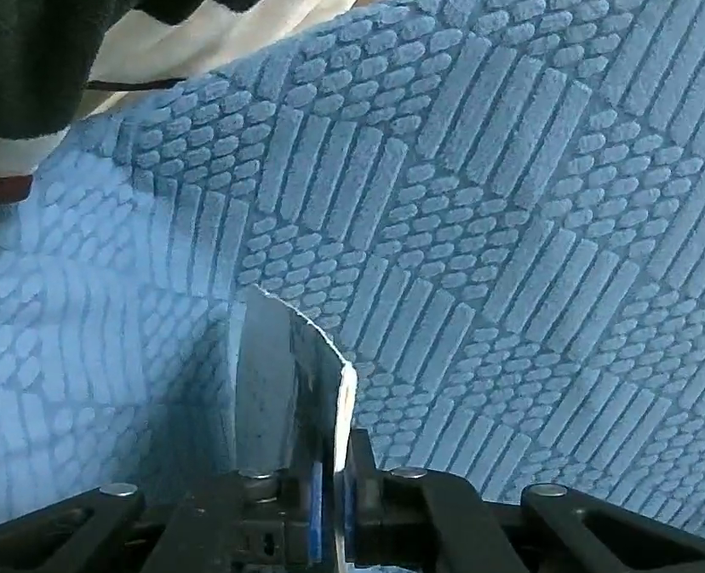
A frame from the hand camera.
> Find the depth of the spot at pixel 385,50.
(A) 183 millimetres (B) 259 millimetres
B
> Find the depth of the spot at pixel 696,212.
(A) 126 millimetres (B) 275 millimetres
B
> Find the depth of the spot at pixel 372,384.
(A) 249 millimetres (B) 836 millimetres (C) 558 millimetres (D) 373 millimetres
D
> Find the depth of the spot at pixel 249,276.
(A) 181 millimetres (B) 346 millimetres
B
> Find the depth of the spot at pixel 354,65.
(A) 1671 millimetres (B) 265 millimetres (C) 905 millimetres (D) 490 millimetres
B
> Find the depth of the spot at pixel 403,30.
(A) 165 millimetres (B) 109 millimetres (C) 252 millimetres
C
